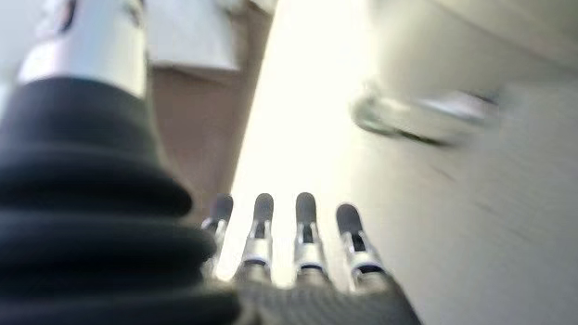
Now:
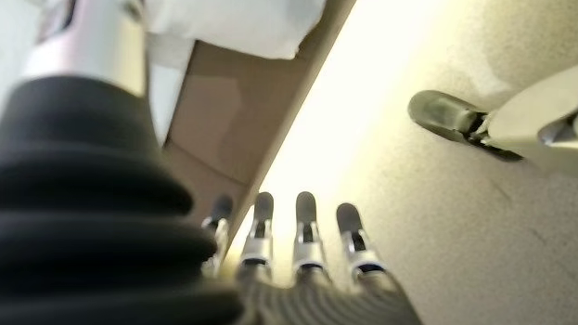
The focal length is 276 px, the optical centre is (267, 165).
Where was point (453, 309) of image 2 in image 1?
[436, 299]
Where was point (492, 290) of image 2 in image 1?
[465, 272]
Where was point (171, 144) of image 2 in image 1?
hidden
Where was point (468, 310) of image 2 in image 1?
[449, 297]
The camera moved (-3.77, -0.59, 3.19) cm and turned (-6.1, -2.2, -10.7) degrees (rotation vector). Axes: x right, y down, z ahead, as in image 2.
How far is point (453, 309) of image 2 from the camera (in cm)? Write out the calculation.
In image 1: (436, 299)
Lens distortion: small
With the camera's turn undone = (436, 299) rotated by (6.1, 2.2, 10.7) degrees = (417, 296)
Disparity in x = 417 − 453 = -36 px
Pixels from centre = 417 − 267 = 150 px
Depth = (focal length × move right − pixels from centre × move ahead) ÷ disparity = (276 × (-3.77) − 150 × 3.19) ÷ (-36) = (-1040.52 − 478.5) ÷ (-36) = -1519.02 ÷ (-36) = 42.2 cm
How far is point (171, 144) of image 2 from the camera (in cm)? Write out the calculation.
In image 1: hidden, so can't triangulate
Estimated depth ≈ 38.5 cm
